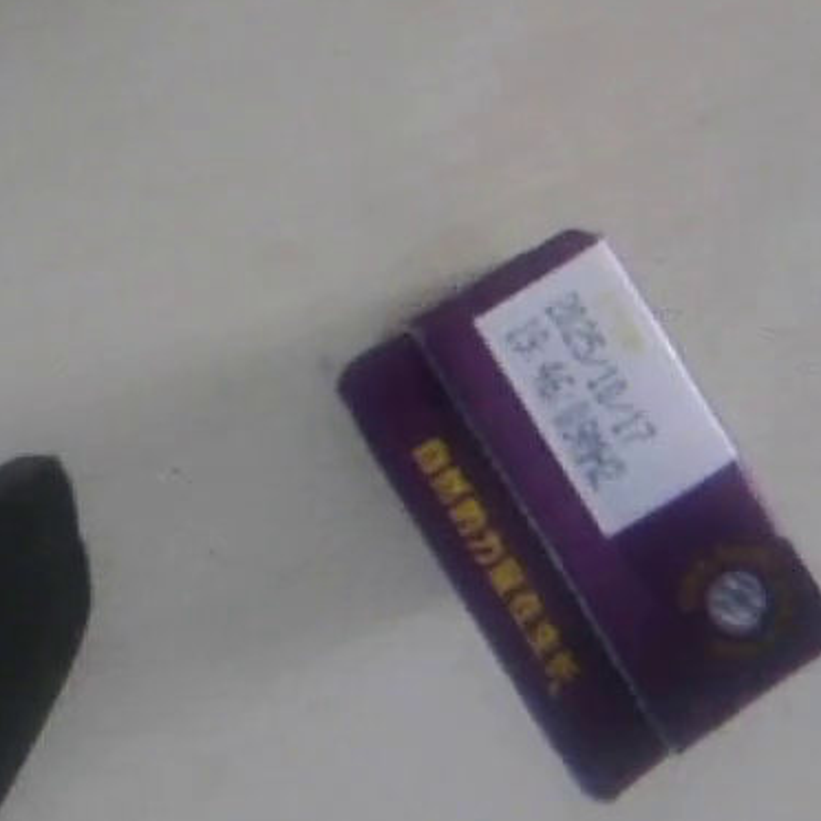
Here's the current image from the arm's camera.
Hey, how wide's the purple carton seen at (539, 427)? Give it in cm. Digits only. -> 3.1
